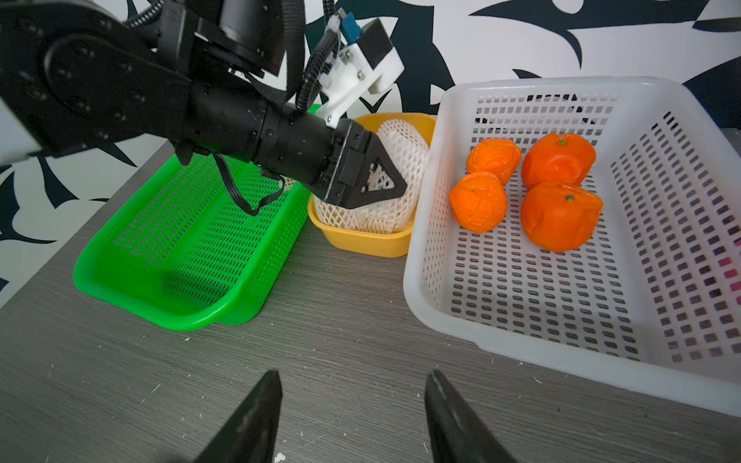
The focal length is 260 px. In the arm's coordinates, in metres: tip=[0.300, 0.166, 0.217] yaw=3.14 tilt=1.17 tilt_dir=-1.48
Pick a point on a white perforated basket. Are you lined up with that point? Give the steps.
White perforated basket: at (441, 320)
Where the gripper would land if lowered straight down: (404, 434)
Error right in the picture ≈ 0.042 m
Error up in the picture ≈ 0.058 m
Picture right, in the arm's axes = (cos(yaw), sin(yaw)) = (cos(3.14), sin(3.14)) = (-1.000, 0.002)
Picture up, in the arm's axes = (-sin(yaw), cos(yaw)) = (-0.002, -1.000)
Move = error right · picture right + error up · picture up = 0.042 · (-1.000, 0.002) + 0.058 · (-0.002, -1.000) = (-0.042, -0.058) m
New position = tip + move = (0.300, 0.166) + (-0.042, -0.058) = (0.258, 0.108) m
Length of the move = √((-0.042)² + (-0.058)²) = 0.072 m
Lined up (within 0.02 m)? 0.072 ≥ 0.02, so no
